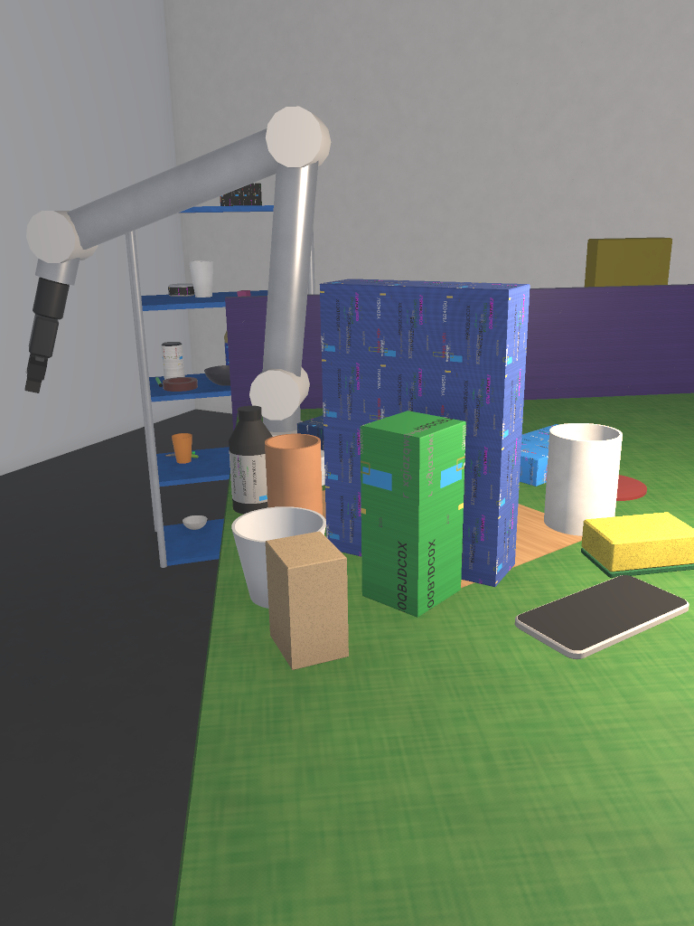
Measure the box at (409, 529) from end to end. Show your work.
True size: about 19.0 cm
Edges: (407, 613), (413, 412)
Size in pixels = sqrt((413 - 407)^2 + (613 - 412)^2) = 201 px
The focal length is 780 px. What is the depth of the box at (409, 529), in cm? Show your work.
Depth = focal length * true size / size in pixels = 780 * 19.0 / 201 = 73.7 cm
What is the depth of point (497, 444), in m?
0.736
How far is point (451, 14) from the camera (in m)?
3.248
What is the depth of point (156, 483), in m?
2.397
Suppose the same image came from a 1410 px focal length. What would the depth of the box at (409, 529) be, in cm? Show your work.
Depth = focal length * true size / size in pixels = 1410 * 19.0 / 201 = 133.3 cm
